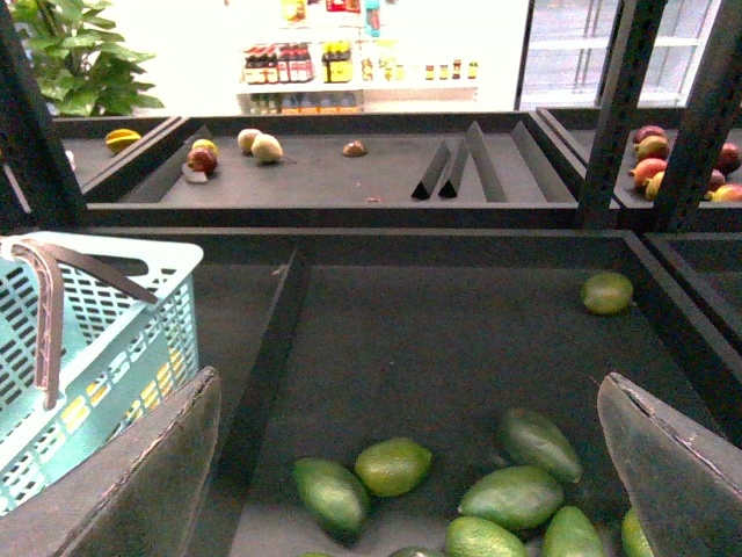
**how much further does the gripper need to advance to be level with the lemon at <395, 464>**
About 253mm.

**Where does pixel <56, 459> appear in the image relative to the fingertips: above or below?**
Below.

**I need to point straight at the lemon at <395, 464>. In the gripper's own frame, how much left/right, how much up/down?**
Right by 17mm / down by 343mm.

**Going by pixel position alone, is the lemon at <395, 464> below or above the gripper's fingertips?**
Below.

